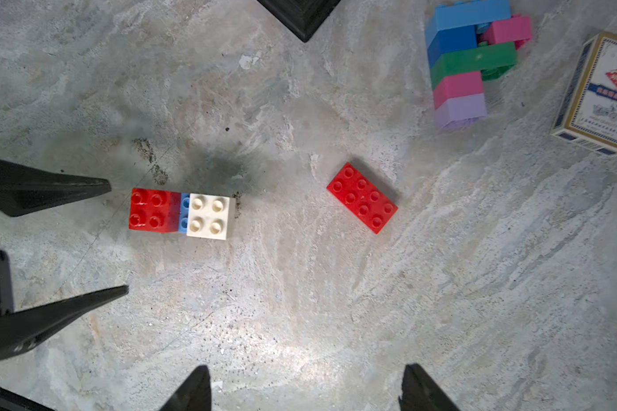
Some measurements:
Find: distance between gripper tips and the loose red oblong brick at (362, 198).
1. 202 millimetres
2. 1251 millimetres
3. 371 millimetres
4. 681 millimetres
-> 1. 202 millimetres
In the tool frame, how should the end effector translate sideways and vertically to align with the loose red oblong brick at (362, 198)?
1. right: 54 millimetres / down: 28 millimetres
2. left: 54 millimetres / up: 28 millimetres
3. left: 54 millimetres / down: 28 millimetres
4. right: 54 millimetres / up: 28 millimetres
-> 1. right: 54 millimetres / down: 28 millimetres
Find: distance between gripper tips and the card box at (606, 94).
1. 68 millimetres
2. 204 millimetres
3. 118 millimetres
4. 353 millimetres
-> 4. 353 millimetres
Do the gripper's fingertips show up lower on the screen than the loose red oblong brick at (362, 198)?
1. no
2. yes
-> 2. yes
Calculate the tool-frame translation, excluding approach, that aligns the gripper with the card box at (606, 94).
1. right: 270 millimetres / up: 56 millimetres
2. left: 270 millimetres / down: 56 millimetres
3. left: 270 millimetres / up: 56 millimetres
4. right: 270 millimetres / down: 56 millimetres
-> 1. right: 270 millimetres / up: 56 millimetres
